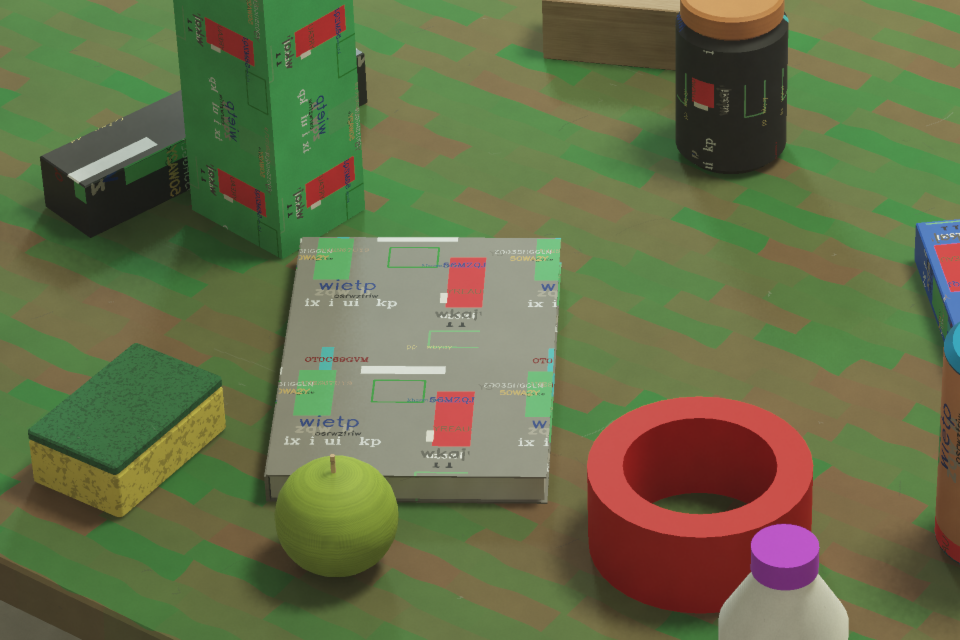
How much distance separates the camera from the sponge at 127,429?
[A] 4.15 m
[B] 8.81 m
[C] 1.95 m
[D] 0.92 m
C
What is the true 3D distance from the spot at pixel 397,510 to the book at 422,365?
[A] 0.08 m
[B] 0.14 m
B
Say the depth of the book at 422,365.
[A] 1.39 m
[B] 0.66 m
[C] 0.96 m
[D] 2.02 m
D
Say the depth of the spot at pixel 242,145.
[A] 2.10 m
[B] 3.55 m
A
